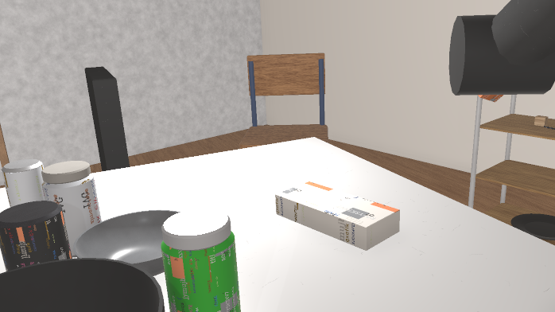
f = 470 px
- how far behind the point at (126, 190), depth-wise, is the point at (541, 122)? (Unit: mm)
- approximately 805mm
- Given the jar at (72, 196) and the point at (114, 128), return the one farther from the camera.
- the point at (114, 128)
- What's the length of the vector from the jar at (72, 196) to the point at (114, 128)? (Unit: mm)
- approximately 1168mm
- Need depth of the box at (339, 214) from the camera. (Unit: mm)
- approximately 706mm
